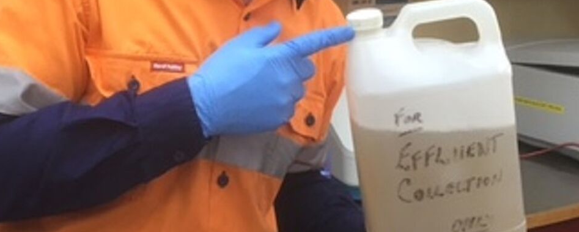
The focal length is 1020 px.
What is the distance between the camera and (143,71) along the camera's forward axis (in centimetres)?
137

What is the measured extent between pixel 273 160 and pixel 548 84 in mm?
1588

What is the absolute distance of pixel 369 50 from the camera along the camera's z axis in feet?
4.45

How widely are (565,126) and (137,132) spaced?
1.91 m

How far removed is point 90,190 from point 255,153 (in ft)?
0.91

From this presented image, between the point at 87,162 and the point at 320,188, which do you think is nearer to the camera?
the point at 87,162

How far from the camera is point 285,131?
151 centimetres

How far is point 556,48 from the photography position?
9.72 ft

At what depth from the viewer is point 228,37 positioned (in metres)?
1.44

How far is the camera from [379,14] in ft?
4.45

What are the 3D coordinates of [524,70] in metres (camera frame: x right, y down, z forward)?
(0.69, -0.13, 2.96)

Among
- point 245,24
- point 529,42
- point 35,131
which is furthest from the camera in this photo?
point 529,42

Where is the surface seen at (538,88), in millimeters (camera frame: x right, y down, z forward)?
(724, -79, 2923)

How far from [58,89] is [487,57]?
1.89 ft

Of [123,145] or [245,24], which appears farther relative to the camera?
[245,24]

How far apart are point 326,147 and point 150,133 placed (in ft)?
1.59

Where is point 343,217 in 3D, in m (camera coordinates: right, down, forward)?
(0.09, 0.16, 1.62)

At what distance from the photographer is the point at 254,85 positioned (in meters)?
1.28

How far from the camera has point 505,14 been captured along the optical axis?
342cm

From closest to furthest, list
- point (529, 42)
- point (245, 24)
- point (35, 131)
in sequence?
point (35, 131), point (245, 24), point (529, 42)

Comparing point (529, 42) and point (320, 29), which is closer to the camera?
point (320, 29)

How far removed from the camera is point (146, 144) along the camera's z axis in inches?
48.7

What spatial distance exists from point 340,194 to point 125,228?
415 mm
